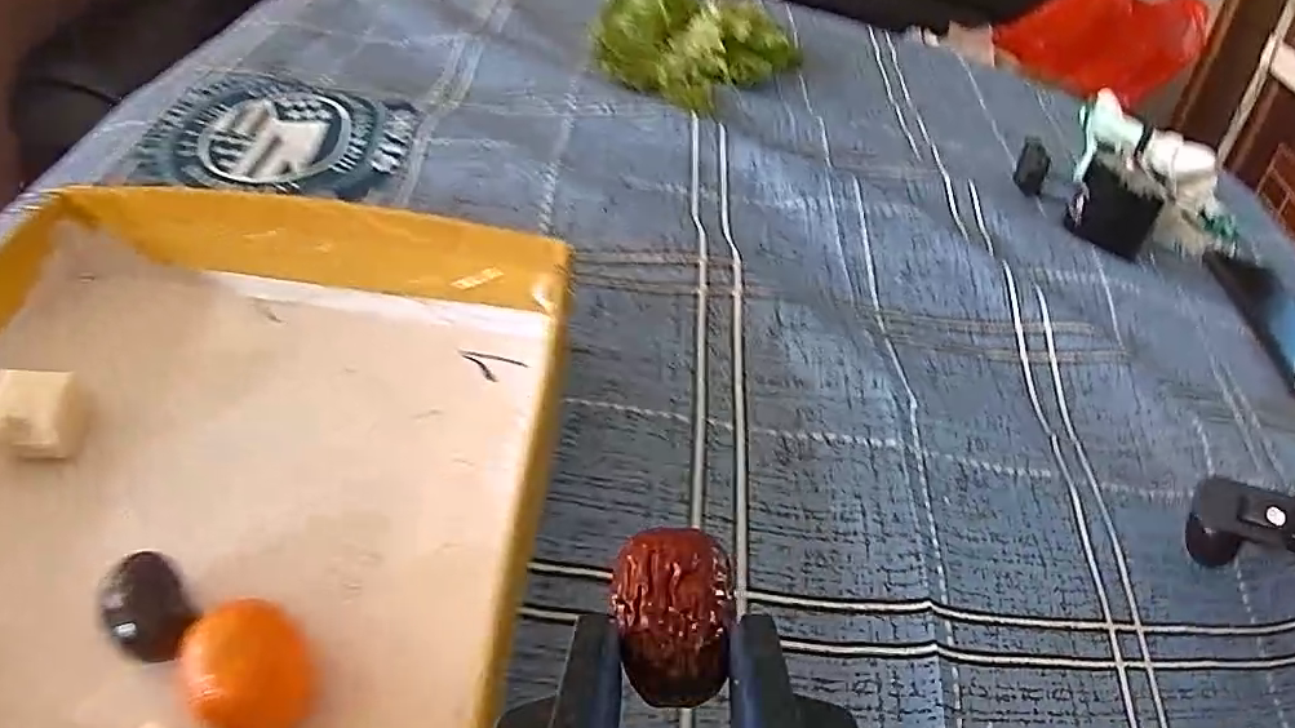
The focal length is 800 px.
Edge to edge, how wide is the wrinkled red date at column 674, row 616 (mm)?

19 mm

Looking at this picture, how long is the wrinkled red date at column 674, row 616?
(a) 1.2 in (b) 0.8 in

a

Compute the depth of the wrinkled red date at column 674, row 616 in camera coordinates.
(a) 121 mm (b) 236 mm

a

